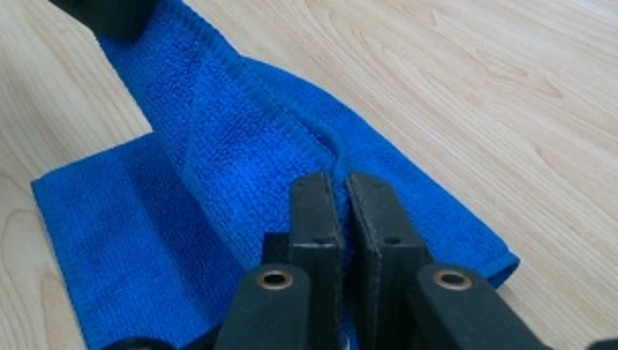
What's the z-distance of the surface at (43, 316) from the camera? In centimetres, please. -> about 17.1 cm
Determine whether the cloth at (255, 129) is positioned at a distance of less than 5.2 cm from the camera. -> no
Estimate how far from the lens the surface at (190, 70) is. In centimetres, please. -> about 12.9 cm
